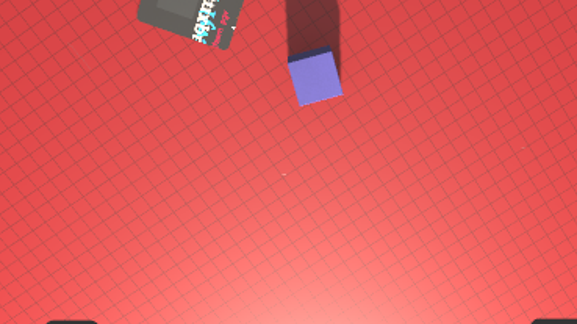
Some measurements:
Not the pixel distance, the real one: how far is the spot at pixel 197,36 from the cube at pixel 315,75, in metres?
My estimate is 0.072 m.
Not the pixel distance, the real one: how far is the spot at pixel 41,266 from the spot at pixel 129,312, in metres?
My estimate is 0.060 m.
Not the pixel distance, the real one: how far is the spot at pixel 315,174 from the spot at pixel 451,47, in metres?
My estimate is 0.110 m.
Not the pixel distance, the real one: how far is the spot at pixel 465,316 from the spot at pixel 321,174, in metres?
My estimate is 0.133 m.
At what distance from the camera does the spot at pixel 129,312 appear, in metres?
About 0.442 m.
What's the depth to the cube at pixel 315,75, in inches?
About 14.6 in from the camera.
